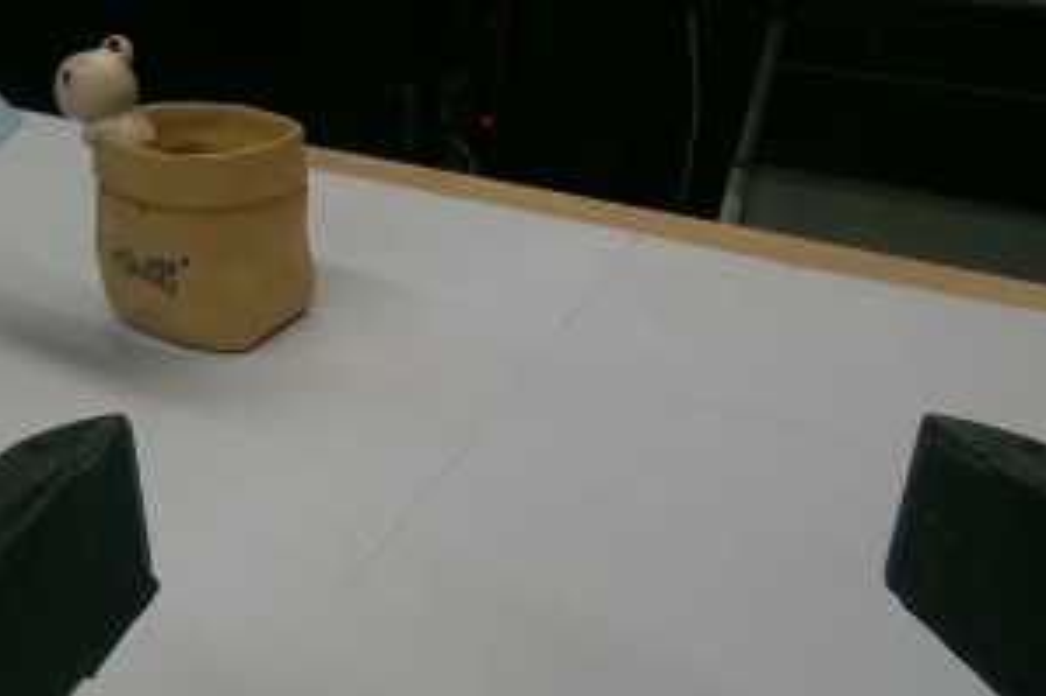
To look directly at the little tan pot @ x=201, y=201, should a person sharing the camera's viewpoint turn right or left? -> Left.
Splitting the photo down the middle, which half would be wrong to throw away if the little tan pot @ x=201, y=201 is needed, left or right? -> Left.
